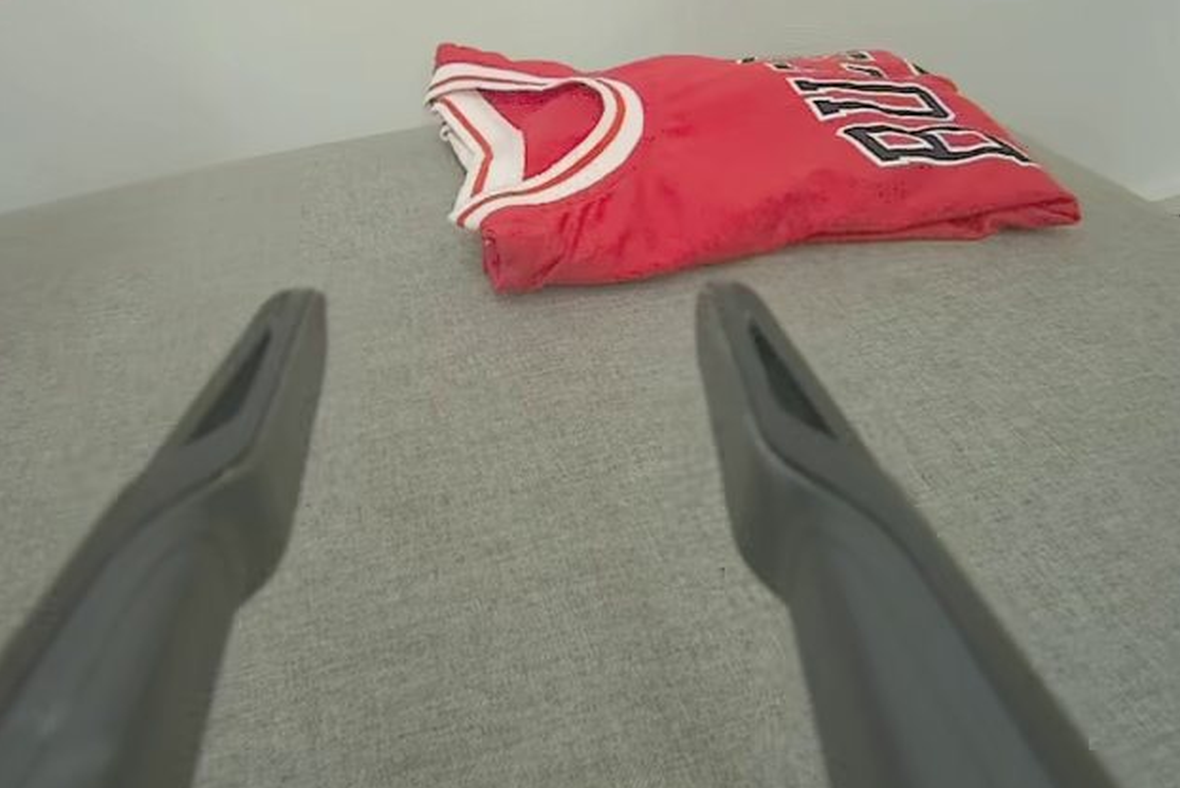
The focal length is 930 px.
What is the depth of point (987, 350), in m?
0.275
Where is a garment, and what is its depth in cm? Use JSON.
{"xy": [664, 164], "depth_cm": 32.8}
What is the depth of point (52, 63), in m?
0.557
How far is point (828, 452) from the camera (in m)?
0.086
